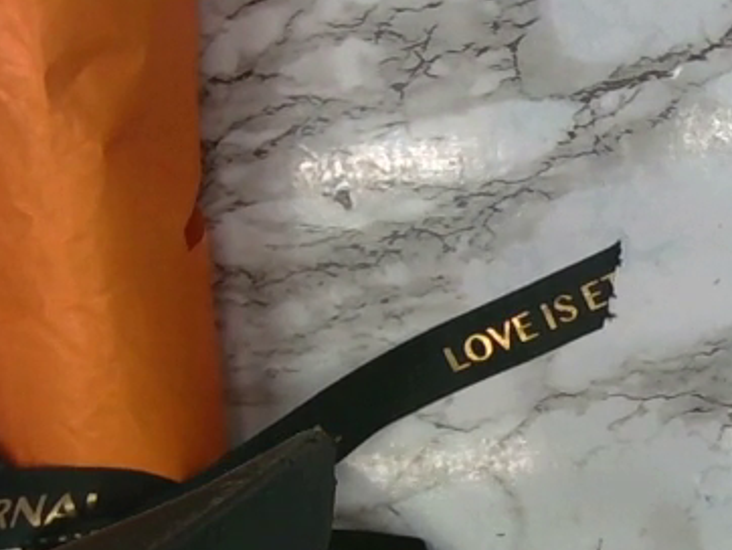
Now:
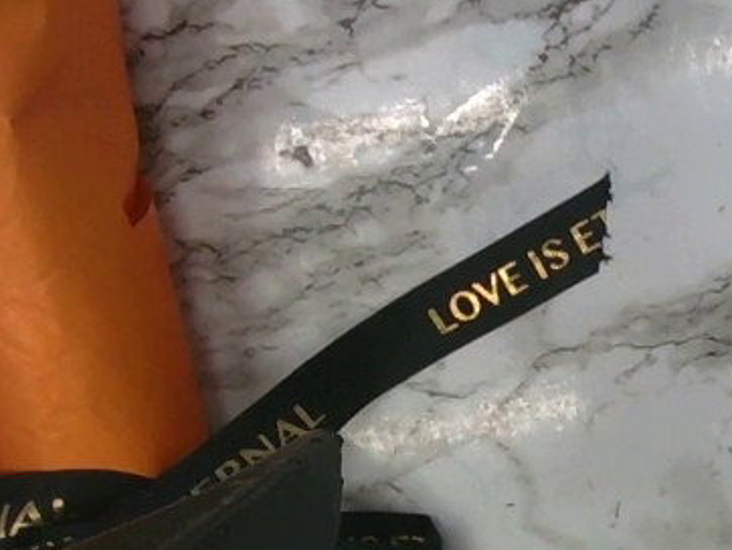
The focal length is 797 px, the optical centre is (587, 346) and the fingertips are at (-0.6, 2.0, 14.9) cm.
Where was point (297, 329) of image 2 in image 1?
[320, 355]
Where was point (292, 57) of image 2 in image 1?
[345, 111]
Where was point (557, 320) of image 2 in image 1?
[561, 368]
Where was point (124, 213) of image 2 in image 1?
[183, 237]
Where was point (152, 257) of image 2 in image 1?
[199, 279]
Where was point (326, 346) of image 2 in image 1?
[346, 374]
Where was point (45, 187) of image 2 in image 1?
[122, 208]
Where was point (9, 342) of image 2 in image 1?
[66, 345]
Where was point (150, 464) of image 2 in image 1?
[178, 468]
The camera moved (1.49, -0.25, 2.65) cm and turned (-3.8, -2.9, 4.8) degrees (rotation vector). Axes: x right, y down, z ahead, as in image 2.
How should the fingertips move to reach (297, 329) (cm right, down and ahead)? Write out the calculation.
In image 1: (320, 355)
Lens distortion: small
Without the rotation = (320, 355) rotated by (3.8, 2.9, -4.8) degrees = (363, 323)
Parallax in x = 363 - 297 = 66 px
Pixels from centre = 363 - 587 = -224 px
Depth = (focal length × move right - pixels from centre × move ahead) / parallax = (797 × 1.49 - (-224) × 2.65) / 66 = (1187.53 - (-593.6)) / 66 = 1781.13 / 66 = 27.0 cm
Right of the camera = (x - centre x) × depth / focal length = (297 - 587) × 27.0 / 797 = -9.8 cm
Down from the camera = (y - centre y) × depth / focal length = (329 - 346) × 27.0 / 797 = -0.6 cm
Offset = (right, down, depth) - fingertips = (-9.8, -0.6, 27.0) - (-0.6, 2.0, 14.9) = (-9.2, -2.6, 12.1) cm
Between the fingers? no
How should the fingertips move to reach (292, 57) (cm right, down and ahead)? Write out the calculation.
In image 1: (345, 111)
Lens distortion: small
Without the rotation = (345, 111) rotated by (3.8, 2.9, -4.8) degrees = (363, 76)
Parallax in x = 363 - 292 = 71 px
Pixels from centre = 363 - 587 = -224 px
Depth = (focal length × move right - pixels from centre × move ahead) / parallax = (797 × 1.49 - (-224) × 2.65) / 71 = (1187.53 - (-593.6)) / 71 = 1781.13 / 71 = 25.1 cm
Right of the camera = (x - centre x) × depth / focal length = (292 - 587) × 25.1 / 797 = -9.3 cm
Down from the camera = (y - centre y) × depth / focal length = (57 - 346) × 25.1 / 797 = -9.1 cm
Offset = (right, down, depth) - fingertips = (-9.3, -9.1, 25.1) - (-0.6, 2.0, 14.9) = (-8.7, -11.1, 10.2) cm
Between the fingers? no
